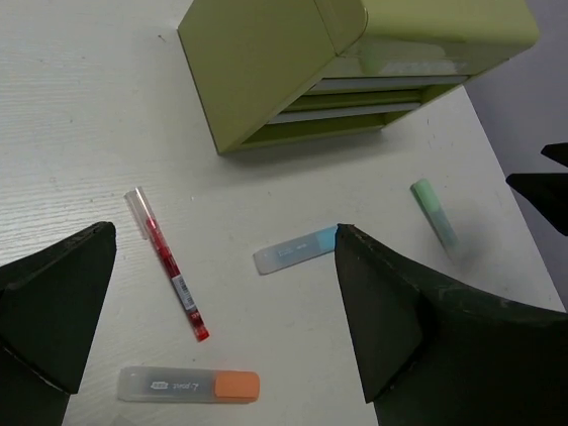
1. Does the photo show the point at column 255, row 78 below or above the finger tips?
above
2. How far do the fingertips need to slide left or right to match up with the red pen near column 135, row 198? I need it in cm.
left 8.3 cm
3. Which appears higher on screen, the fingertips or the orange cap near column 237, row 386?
the fingertips
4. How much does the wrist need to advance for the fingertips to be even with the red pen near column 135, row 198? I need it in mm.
129 mm
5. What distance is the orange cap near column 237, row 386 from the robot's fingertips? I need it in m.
0.230 m
